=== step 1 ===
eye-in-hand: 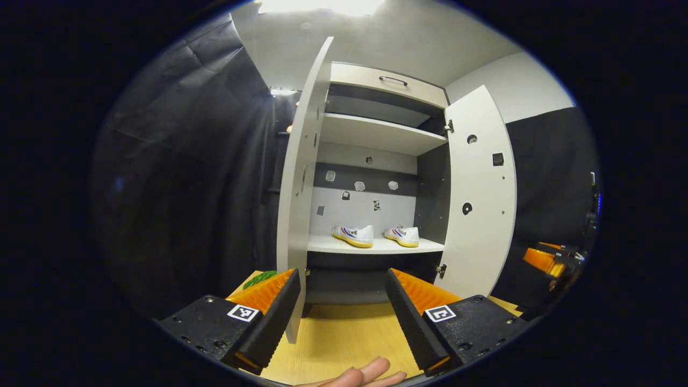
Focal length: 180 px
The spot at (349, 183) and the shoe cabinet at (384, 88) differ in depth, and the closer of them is the shoe cabinet at (384, 88).
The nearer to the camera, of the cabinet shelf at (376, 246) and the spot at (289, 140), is the spot at (289, 140).
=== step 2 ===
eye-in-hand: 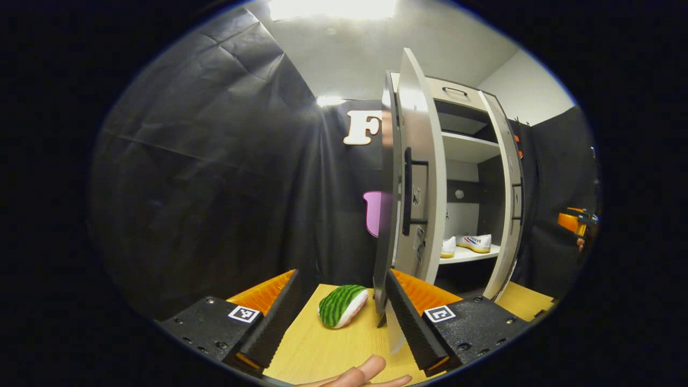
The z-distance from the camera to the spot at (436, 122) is 206 millimetres.
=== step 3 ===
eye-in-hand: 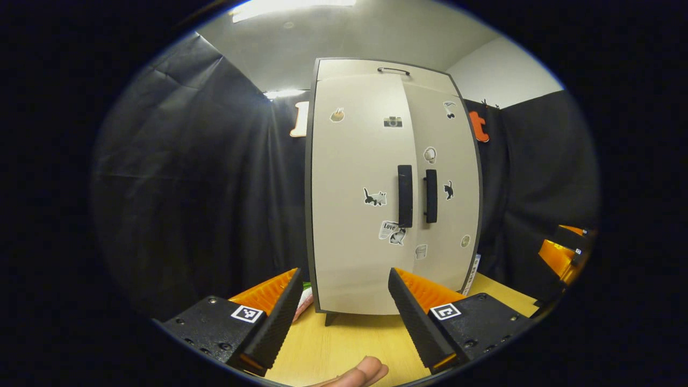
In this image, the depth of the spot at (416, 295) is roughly 91 millimetres.
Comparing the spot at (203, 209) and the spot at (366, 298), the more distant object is the spot at (203, 209).
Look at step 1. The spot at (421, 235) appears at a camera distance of 669 millimetres.
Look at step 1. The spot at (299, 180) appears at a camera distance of 242 millimetres.
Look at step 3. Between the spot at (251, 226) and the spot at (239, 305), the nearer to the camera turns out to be the spot at (239, 305).
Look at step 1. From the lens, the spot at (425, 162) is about 705 millimetres away.
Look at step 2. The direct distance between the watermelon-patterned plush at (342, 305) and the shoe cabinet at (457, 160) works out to 855 millimetres.
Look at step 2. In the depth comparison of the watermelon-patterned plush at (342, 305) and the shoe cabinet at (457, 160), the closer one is the watermelon-patterned plush.
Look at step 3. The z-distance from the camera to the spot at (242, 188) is 720 millimetres.
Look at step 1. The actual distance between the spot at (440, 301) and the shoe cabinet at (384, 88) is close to 688 millimetres.
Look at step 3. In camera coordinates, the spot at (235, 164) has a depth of 644 millimetres.
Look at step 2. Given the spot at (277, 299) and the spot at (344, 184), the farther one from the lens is the spot at (344, 184).
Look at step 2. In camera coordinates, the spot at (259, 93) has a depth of 422 millimetres.
